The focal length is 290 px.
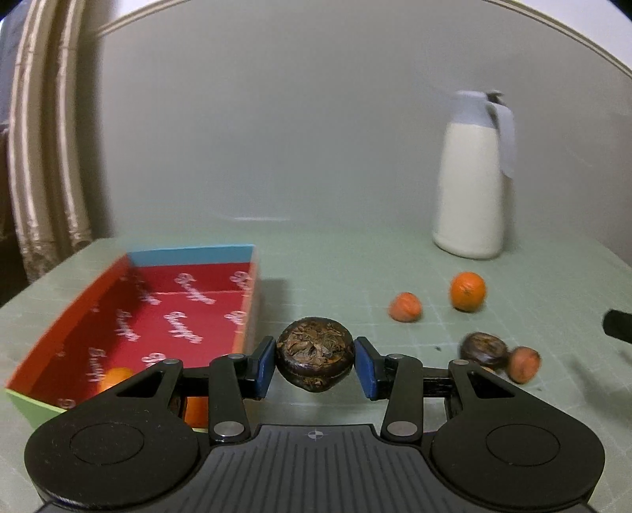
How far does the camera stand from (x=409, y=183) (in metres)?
0.518

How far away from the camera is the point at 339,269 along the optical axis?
0.403 meters

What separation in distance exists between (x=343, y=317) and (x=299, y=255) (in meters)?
0.171

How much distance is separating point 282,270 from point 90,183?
0.571 metres

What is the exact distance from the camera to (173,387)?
77mm

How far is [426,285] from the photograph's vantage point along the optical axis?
35.9 cm

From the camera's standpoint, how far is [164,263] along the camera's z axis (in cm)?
31.9

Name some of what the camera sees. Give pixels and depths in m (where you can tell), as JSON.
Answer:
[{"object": "small red-orange fruit", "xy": [405, 307], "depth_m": 0.284}, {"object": "curtain", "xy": [43, 157]}, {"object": "dark brown round fruit", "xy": [315, 359], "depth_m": 0.130}, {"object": "red-lined box", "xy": [177, 315], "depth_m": 0.292}]

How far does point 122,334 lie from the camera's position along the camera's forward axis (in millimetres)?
255

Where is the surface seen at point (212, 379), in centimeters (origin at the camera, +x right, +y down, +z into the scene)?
(-3.2, 3.3, 8.4)

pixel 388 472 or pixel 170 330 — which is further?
pixel 170 330

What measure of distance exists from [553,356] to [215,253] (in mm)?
379

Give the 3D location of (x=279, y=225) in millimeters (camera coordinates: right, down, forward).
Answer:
(-72, -94, 572)

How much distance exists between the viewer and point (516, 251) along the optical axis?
0.464 metres

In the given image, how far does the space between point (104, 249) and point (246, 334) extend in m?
0.495

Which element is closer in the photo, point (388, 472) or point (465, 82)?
point (388, 472)

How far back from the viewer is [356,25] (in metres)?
0.397

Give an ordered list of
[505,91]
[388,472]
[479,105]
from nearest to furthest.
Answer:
[388,472] → [479,105] → [505,91]
